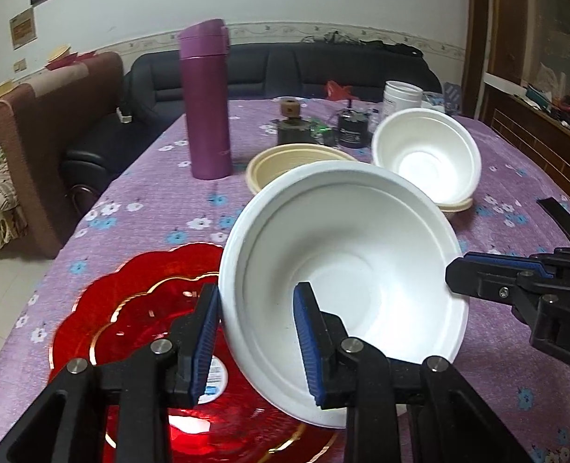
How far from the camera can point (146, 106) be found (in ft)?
4.473

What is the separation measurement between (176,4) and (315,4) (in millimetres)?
854

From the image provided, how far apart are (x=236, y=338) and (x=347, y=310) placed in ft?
0.248

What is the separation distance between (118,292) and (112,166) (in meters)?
1.143

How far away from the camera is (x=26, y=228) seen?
103.6 centimetres

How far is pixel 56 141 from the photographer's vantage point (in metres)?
0.985

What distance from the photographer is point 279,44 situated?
1.384 metres

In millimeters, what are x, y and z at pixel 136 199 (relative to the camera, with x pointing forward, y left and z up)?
(349, 200, 42)

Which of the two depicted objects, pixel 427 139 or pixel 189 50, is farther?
pixel 427 139

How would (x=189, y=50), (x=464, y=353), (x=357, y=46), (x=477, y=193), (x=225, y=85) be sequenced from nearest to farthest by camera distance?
(x=464, y=353), (x=189, y=50), (x=225, y=85), (x=477, y=193), (x=357, y=46)

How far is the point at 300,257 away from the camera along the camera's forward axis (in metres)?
0.160

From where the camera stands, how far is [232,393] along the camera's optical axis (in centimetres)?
17.9

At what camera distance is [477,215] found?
0.351 meters

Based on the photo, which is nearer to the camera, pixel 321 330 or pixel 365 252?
pixel 321 330

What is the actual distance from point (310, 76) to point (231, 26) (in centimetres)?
60.6

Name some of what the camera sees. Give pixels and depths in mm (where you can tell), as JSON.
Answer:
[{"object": "tabletop", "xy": [520, 193]}, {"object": "tall purple metal bottle", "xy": [208, 98], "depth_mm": 342}, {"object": "shiny red flower-shaped plate", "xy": [147, 321], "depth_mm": 210}, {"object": "wide white foam bowl", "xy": [346, 275], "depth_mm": 169}]

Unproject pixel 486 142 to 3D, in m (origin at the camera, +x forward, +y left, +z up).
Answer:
(0.554, -0.503, 0.207)

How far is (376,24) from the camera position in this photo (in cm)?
138.2
